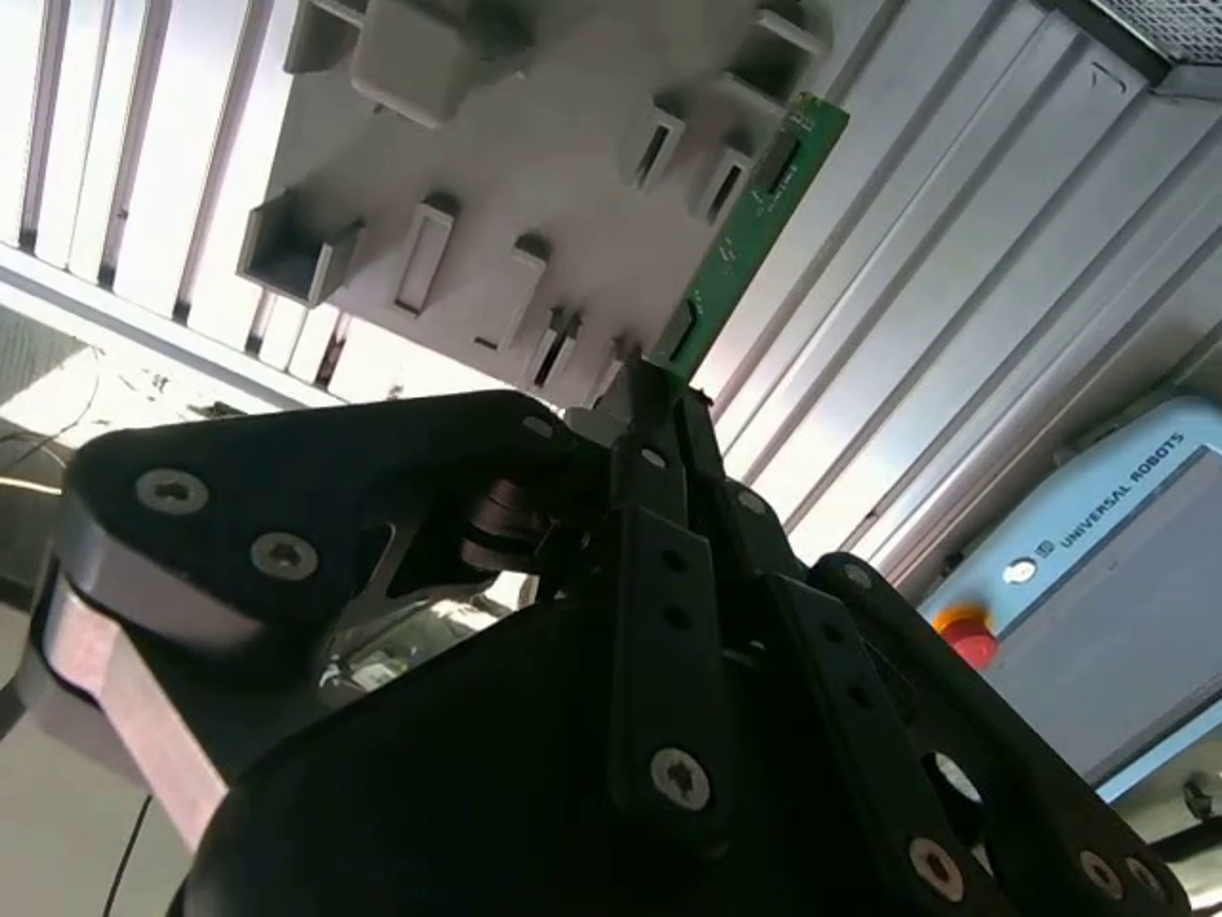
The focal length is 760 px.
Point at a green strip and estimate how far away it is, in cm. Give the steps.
Location: (812, 128)
Opposite edges: (671, 367), (825, 104)
Apparent span = √((825 − 671)² + (367 − 104)²) = 305 px
True span ≈ 6.3 cm
Distance from the camera = focal length × true span / apparent span = 760 × 6.3 / 305 = 15.7 cm
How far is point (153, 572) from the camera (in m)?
0.068
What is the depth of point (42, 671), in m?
0.081
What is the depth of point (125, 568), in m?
0.068
